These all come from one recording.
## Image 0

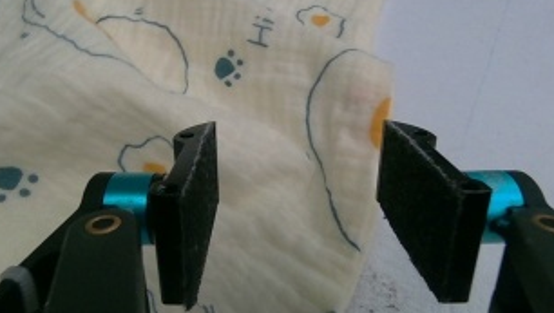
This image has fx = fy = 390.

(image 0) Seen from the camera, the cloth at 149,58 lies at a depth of 18 centimeters.
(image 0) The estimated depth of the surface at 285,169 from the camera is 16 centimeters.
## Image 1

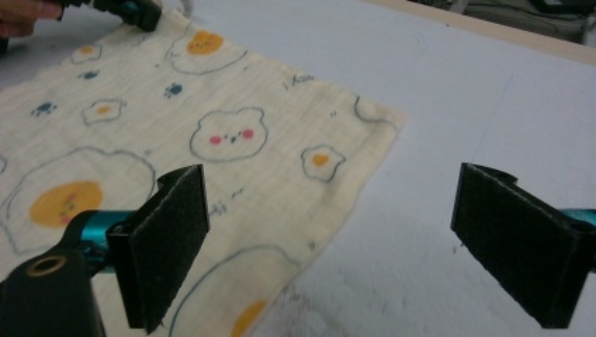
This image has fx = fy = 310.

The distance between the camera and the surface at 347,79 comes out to 25 centimeters.
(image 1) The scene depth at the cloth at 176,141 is 21 centimeters.
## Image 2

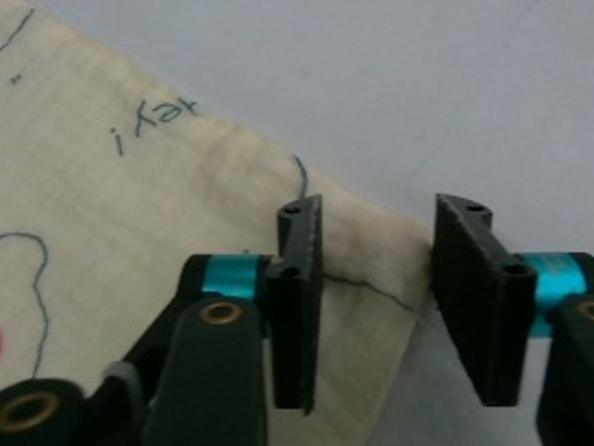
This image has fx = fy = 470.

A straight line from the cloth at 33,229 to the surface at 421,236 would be 10 centimeters long.
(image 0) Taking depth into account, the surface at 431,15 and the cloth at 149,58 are 17 centimeters apart.
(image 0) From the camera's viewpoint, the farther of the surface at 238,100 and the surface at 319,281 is the surface at 238,100.
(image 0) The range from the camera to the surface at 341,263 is 14 centimeters.
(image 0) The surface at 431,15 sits 24 centimeters from the camera.
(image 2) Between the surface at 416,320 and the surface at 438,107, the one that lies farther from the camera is the surface at 438,107.
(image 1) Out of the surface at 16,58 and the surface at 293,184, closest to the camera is the surface at 293,184.
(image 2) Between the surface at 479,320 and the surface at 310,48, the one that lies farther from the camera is the surface at 310,48.
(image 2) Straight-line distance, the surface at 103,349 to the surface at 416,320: 7 centimeters.
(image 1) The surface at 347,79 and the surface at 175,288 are 21 centimeters apart.
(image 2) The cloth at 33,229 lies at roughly 13 centimeters from the camera.
